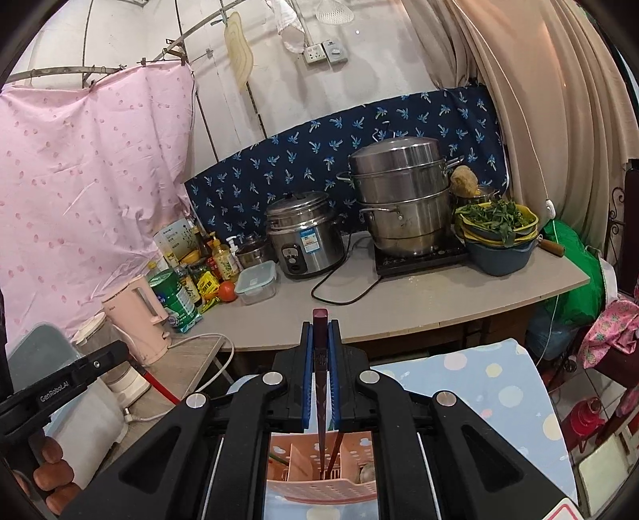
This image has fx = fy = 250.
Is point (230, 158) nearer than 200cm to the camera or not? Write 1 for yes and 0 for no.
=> 1
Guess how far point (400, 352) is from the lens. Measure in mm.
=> About 607mm
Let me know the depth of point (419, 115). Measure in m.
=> About 0.779m
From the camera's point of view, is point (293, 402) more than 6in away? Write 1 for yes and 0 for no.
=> 0
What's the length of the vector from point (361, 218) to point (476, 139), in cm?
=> About 61.3cm
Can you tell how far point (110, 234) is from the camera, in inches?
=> About 25.5in
